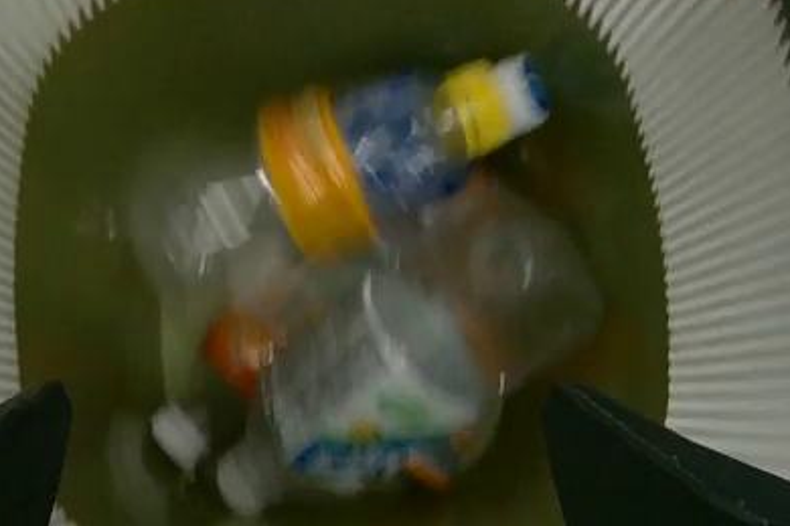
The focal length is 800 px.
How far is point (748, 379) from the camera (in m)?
0.224
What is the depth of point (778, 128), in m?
0.209
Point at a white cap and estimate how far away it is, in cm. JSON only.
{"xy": [179, 435], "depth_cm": 37.1}
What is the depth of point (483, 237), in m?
0.323
